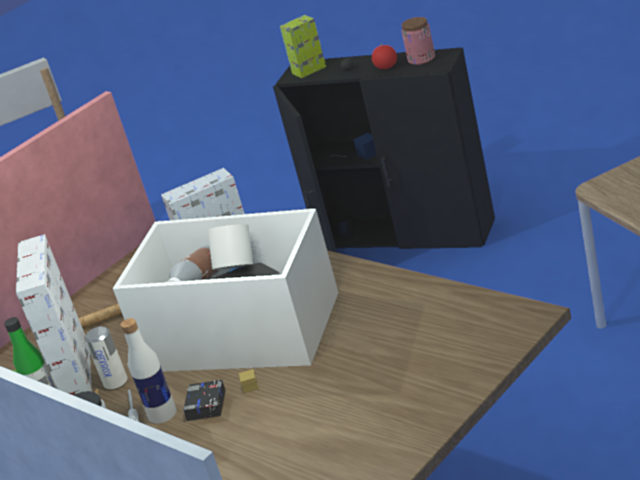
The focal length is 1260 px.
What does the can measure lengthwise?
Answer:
0.14 metres.
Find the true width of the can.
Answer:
0.05 metres.
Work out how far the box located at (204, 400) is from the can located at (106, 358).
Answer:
0.26 metres.
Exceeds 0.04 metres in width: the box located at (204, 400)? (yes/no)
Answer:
Yes.
